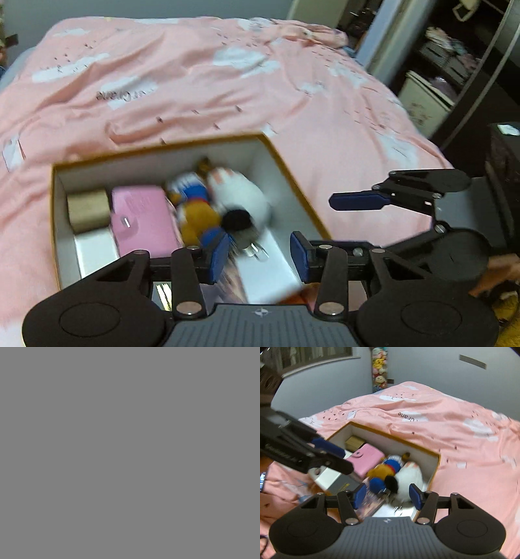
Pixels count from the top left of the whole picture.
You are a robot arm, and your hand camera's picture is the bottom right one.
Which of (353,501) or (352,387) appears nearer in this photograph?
(353,501)

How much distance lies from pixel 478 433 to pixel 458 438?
172 millimetres

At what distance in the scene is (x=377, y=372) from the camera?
5.693 feet

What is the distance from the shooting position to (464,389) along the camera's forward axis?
1342 millimetres

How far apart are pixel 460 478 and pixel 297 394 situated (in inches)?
62.95

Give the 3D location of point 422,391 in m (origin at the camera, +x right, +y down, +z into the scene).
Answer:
(0.296, -0.554, 0.908)

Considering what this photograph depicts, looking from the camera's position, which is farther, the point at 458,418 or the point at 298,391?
the point at 298,391

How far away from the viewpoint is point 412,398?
677 mm

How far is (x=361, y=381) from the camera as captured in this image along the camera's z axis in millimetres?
1715

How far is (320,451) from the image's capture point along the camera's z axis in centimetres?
12.6

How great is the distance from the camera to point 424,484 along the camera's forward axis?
0.35m

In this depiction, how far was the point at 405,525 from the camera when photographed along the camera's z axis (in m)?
0.05

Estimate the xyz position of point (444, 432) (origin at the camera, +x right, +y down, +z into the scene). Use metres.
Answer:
(0.243, -0.104, 0.477)

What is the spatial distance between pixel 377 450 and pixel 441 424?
0.33 metres

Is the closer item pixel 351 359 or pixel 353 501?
pixel 353 501

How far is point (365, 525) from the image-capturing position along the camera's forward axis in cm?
5.3

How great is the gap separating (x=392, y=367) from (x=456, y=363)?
1085 mm
